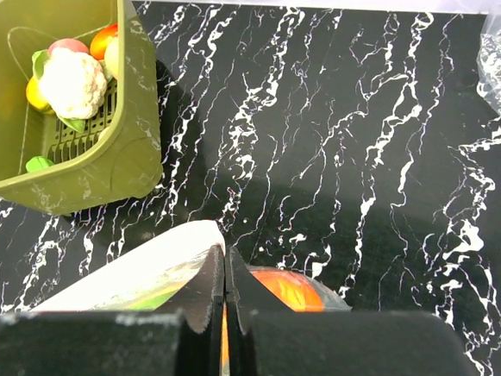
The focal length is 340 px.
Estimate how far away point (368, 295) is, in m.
0.42
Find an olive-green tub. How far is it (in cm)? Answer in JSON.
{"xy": [113, 166], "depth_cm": 44.2}
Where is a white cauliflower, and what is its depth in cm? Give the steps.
Pixel: (72, 82)
Edge pixels: (65, 118), (80, 52)
Size in pixels = √((80 − 65)² + (118 − 52)²) = 68 px
Physical size ≈ 11.4 cm
Depth = focal length × physical size ÷ size in pixels = 340 × 11.4 ÷ 68 = 57.0 cm
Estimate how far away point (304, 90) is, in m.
0.55
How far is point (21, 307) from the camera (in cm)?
55.4
